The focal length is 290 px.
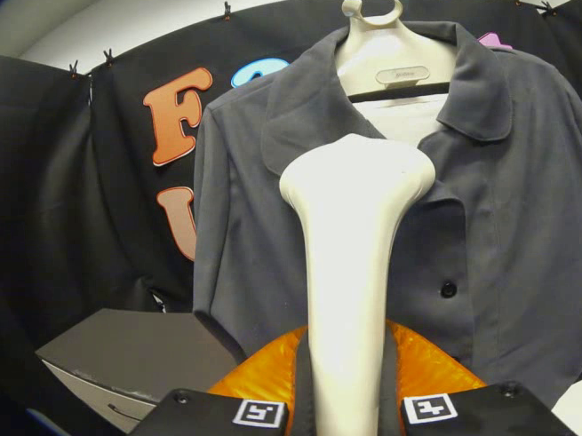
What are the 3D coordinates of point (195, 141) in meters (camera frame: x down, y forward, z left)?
(-0.308, 0.987, 0.357)

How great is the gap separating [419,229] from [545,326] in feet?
0.659

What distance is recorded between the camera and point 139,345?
1.558 feet

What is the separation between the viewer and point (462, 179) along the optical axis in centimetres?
21.4

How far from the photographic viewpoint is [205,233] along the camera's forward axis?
0.237 m

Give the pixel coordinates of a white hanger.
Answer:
(391, 66)

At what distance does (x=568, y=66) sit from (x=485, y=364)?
130.6 centimetres

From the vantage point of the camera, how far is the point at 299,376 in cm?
9.2

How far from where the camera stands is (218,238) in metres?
0.236

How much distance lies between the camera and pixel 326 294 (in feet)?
0.391

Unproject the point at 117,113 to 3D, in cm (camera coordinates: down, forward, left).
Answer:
(-50.5, 104.7, 79.7)

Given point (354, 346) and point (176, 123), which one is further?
point (176, 123)

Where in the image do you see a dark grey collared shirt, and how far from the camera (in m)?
(533,230), 0.203 m

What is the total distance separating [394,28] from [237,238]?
0.292m

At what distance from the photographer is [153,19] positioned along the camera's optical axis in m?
0.973

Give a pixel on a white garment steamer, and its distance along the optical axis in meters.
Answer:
(351,257), 0.122 meters

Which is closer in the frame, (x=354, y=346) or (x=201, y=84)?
(x=354, y=346)

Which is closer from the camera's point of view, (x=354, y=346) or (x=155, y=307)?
(x=354, y=346)

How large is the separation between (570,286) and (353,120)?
298 millimetres

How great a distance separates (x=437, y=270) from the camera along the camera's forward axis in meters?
0.224
